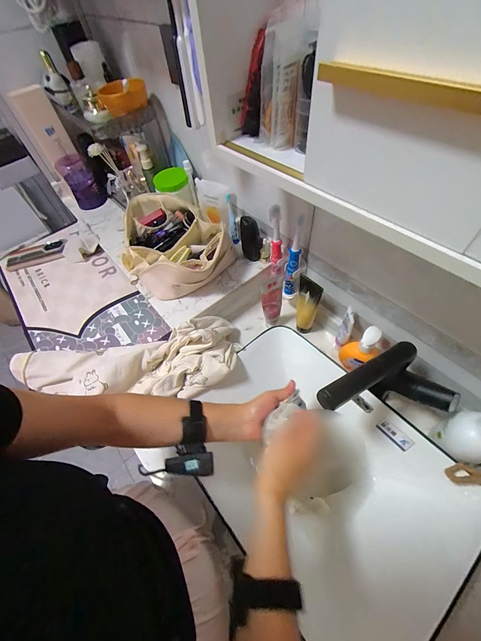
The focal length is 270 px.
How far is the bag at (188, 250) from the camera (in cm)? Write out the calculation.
Endpoints: (121, 255), (236, 255)
True size ≈ 28.2 cm
Size in pixels = 236 − 121 = 115 px
Depth = focal length × true size / size in pixels = 270 × 28.2 / 115 = 66.2 cm
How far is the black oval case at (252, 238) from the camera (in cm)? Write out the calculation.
Endpoints: (247, 215), (254, 262)
True size ≈ 11.1 cm
Size in pixels = √((254 − 247)² + (262 − 215)²) = 48 px
Depth = focal length × true size / size in pixels = 270 × 11.1 / 48 = 62.4 cm
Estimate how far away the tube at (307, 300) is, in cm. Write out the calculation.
Endpoints: (310, 278), (303, 333)
True size ≈ 12.2 cm
Size in pixels = √((310 − 303)² + (333 − 278)²) = 55 px
Depth = focal length × true size / size in pixels = 270 × 12.2 / 55 = 59.9 cm
